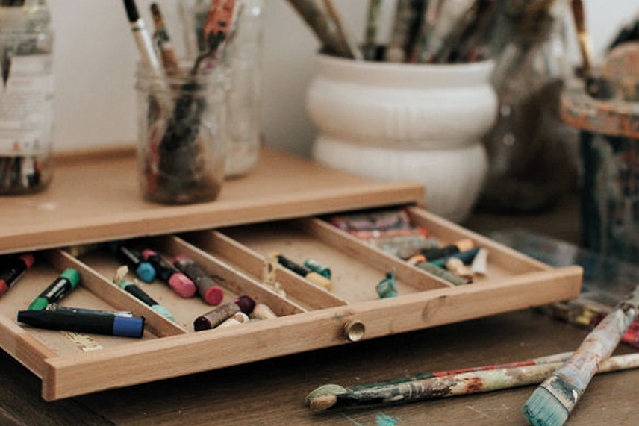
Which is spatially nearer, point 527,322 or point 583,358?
point 583,358

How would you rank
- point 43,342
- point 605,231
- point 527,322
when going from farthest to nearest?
point 605,231 > point 527,322 > point 43,342

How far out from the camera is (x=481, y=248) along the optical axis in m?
0.84

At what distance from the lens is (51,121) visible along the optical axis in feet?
2.87

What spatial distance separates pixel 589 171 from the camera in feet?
3.26

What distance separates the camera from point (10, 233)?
29.0 inches

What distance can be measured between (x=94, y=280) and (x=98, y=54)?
1.19ft

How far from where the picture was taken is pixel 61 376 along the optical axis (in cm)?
58

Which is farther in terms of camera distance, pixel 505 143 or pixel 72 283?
pixel 505 143

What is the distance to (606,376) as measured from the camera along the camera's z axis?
28.6 inches

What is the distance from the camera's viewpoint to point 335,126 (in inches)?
39.7

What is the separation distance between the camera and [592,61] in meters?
1.10

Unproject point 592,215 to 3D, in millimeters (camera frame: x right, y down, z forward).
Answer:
(257, 2, 1005)

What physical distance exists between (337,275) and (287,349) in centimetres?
14

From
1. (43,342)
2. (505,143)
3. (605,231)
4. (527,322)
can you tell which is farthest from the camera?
(505,143)

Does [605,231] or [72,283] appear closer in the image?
[72,283]

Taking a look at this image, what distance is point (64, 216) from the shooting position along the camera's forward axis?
0.80m

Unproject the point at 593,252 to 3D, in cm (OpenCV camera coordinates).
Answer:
(26, 4, 100)

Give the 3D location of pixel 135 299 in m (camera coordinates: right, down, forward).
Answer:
(-0.11, 0.05, 0.68)

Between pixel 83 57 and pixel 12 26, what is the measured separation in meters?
0.18

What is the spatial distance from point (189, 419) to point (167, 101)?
0.28 meters

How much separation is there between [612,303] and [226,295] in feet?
1.02

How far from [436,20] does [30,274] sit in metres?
0.45
